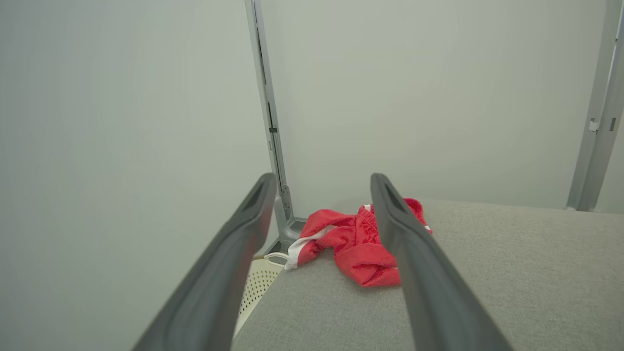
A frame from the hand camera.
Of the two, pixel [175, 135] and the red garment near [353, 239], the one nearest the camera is the red garment near [353, 239].
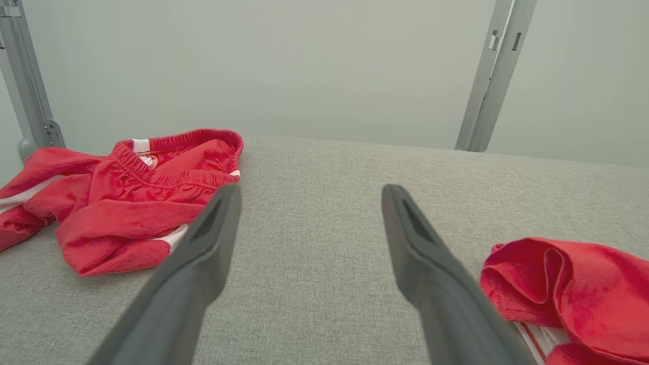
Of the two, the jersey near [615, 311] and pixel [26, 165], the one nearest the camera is the jersey near [615, 311].
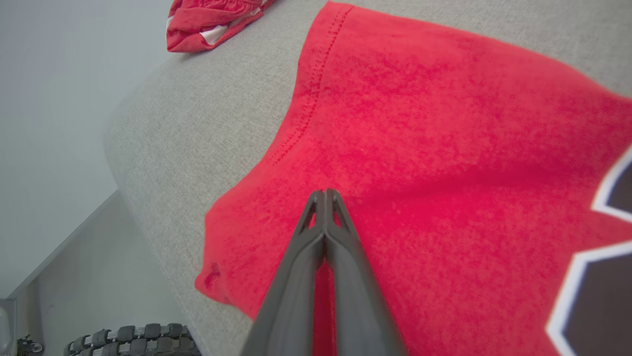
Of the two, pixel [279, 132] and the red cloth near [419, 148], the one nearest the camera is the red cloth near [419, 148].
